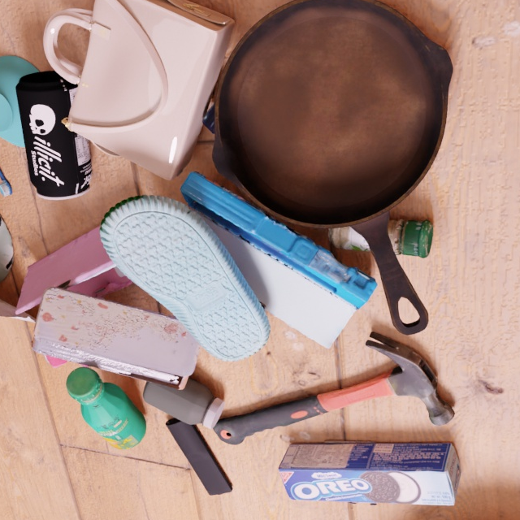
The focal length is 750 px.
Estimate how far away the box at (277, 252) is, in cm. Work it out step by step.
Opposite edges: (180, 187), (366, 302)
True size across the line of sight: about 26.4 cm
Size in the image = sqrt((366 - 180)^2 + (302 - 187)^2) = 219 px
Distance = focal length * true size / size in the image = 750 * 26.4 / 219 = 90.4 cm
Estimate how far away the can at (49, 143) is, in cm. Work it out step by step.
Opposite edges: (45, 71), (65, 198)
True size across the line of sight: about 16.2 cm
Size in the image = sqrt((65 - 45)^2 + (198 - 71)^2) = 129 px
Distance = focal length * true size / size in the image = 750 * 16.2 / 129 = 94.2 cm
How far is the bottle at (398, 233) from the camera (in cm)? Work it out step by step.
Opposite edges: (329, 235), (432, 239)
True size across the line of sight: about 11.5 cm
Size in the image = sqrt((432 - 329)^2 + (239 - 235)^2) = 103 px
Distance = focal length * true size / size in the image = 750 * 11.5 / 103 = 83.7 cm
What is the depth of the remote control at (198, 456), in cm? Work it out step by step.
Opposite edges: (176, 419), (223, 494)
True size across the line of sight: about 13.3 cm
Size in the image = sqrt((223 - 176)^2 + (494 - 419)^2) = 89 px
Distance = focal length * true size / size in the image = 750 * 13.3 / 89 = 112.1 cm
